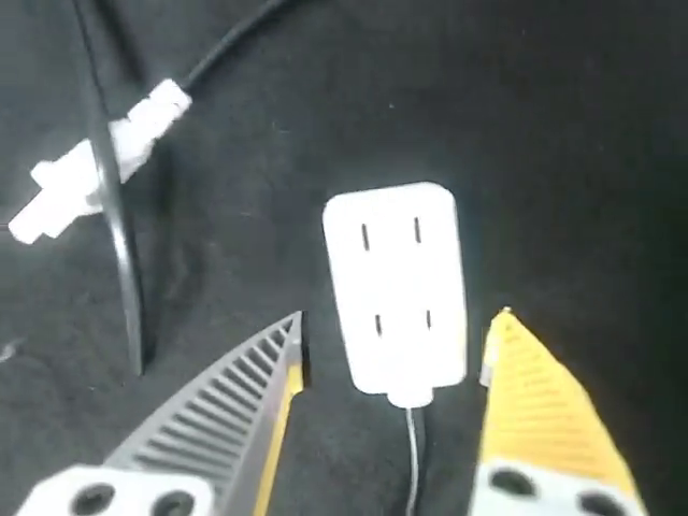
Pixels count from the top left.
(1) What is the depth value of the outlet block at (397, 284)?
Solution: 115 millimetres.
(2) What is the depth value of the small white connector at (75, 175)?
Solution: 115 millimetres.
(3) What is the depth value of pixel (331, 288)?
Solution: 137 millimetres.
